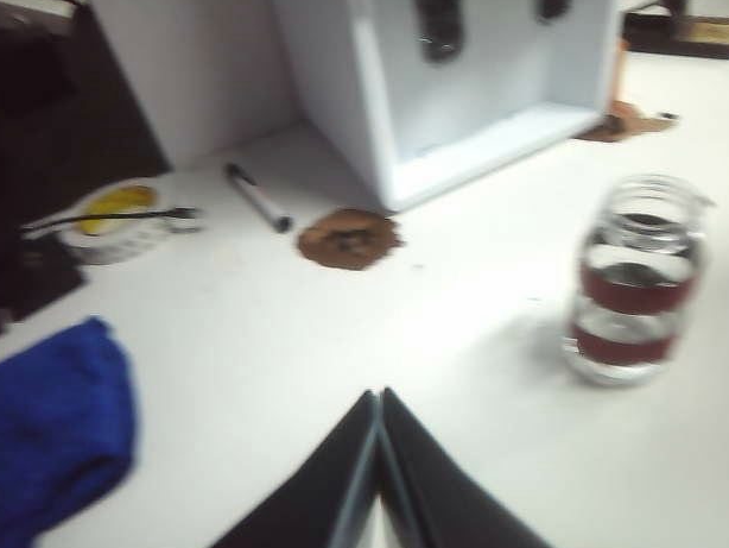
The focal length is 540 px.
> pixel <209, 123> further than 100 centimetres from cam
no
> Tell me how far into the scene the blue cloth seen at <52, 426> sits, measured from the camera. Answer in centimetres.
37.9 centimetres
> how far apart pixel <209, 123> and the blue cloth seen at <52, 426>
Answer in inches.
15.8 inches
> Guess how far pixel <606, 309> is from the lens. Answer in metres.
0.300 metres
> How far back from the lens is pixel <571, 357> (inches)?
14.0 inches
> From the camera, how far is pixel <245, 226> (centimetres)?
55.3 centimetres
